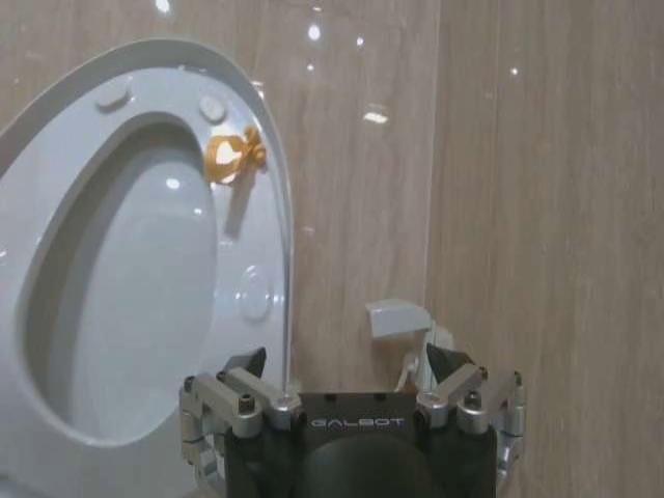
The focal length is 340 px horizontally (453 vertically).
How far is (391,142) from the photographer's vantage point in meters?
0.70

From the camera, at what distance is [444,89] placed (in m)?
0.72

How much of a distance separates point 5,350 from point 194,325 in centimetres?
18.1

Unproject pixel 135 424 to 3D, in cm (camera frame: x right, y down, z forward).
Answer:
(-23.9, 15.0, 40.0)

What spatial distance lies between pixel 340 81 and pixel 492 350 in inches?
19.18

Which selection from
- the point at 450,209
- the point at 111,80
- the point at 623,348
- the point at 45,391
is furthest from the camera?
the point at 450,209

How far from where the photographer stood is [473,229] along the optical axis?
23.52 inches

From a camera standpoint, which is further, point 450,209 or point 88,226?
point 450,209

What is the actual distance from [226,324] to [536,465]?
38.5 centimetres

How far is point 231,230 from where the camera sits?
40.0 cm

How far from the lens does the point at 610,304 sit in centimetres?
31.3

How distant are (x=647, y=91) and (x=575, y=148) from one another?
0.08 meters

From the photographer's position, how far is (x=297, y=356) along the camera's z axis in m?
0.65

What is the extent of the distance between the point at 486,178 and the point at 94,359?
1.996 ft

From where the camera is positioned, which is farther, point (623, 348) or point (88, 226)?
point (88, 226)

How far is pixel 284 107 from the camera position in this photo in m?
0.69

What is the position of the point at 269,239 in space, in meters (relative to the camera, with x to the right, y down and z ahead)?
(-0.077, -0.017, 0.400)

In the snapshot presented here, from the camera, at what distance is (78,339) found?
40.3 cm

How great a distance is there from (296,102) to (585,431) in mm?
612

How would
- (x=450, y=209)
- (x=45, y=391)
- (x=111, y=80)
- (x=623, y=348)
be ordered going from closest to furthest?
(x=623, y=348)
(x=45, y=391)
(x=111, y=80)
(x=450, y=209)

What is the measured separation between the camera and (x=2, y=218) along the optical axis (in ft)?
1.24

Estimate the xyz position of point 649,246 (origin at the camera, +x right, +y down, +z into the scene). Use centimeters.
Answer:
(27.0, -0.8, 28.1)

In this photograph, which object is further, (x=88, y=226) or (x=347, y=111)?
(x=347, y=111)
